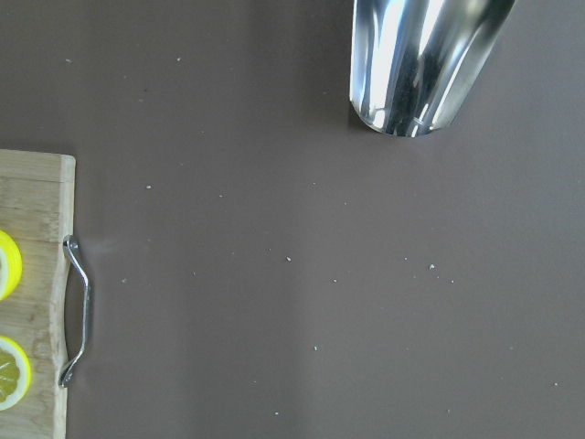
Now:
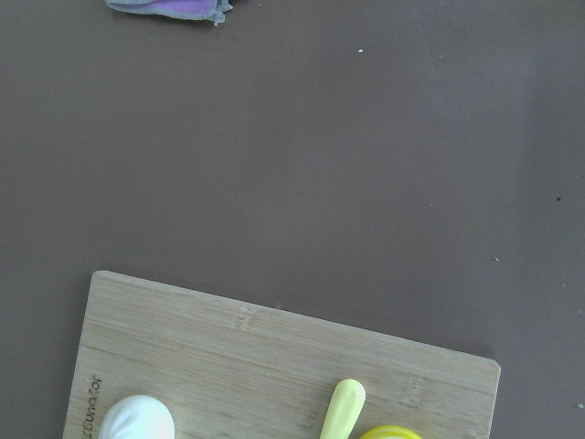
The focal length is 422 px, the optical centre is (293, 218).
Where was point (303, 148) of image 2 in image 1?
out of view
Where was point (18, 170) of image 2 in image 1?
out of view
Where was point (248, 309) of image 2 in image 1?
out of view
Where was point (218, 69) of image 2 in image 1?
out of view
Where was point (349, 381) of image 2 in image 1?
out of view
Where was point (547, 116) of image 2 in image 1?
out of view
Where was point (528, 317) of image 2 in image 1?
[98, 111]
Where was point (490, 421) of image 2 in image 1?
[59, 206]
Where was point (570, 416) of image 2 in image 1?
[141, 197]
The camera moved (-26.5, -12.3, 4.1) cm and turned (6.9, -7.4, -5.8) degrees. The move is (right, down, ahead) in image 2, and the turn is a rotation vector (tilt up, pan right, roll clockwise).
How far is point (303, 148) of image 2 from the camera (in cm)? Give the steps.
Match in image 1: out of view, so can't triangulate
Depth ≈ 34.6 cm
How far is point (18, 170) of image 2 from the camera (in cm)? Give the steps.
Match in image 1: out of view, so can't triangulate
Depth ≈ 41.1 cm
